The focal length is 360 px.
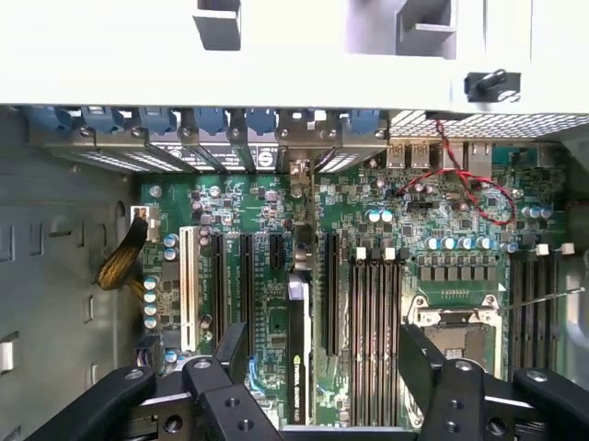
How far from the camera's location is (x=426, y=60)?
0.372ft

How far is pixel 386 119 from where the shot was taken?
0.517ft

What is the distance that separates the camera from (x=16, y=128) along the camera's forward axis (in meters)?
0.140

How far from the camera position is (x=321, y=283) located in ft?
0.871

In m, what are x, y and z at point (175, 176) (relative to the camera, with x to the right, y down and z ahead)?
(-0.084, -0.034, 0.257)

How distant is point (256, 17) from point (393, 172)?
0.155m

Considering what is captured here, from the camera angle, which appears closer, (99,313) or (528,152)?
(99,313)

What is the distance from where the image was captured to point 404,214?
269 mm

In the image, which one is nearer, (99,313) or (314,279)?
(99,313)

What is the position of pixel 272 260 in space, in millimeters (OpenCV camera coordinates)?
(-15, 25, 257)

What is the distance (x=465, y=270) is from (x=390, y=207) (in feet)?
0.239

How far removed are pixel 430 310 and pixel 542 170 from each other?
0.458 ft

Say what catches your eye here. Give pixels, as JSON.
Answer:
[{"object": "gpu", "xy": [297, 354]}]

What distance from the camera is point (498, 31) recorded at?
0.290m

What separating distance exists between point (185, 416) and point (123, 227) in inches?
7.12

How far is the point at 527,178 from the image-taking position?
27.6 centimetres

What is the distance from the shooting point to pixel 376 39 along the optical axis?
0.912 feet

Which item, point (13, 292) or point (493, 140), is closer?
point (13, 292)
